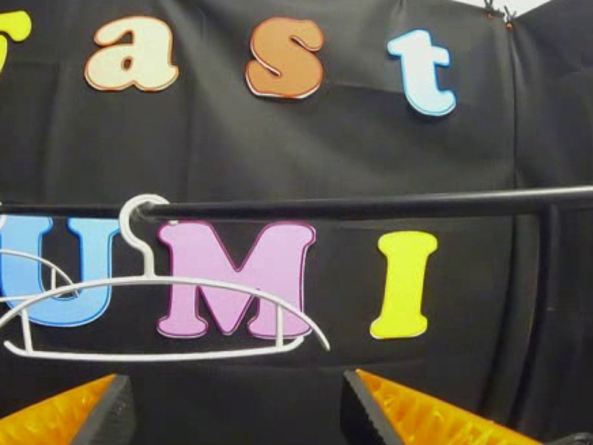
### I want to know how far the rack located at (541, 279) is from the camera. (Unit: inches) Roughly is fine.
The rack located at (541, 279) sits 9 in from the camera.

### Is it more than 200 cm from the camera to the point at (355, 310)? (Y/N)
N

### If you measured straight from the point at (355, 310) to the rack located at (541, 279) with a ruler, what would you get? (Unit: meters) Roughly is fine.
Between the point at (355, 310) and the rack located at (541, 279), the distance is 0.79 m.

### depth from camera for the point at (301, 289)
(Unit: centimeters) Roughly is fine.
Along the camera's viewing axis, the point at (301, 289) is 98 cm out.

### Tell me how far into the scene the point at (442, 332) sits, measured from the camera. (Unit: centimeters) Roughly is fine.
Seen from the camera, the point at (442, 332) lies at a depth of 106 cm.

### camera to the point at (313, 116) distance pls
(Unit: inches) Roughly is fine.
The camera sees the point at (313, 116) at a depth of 40 in.

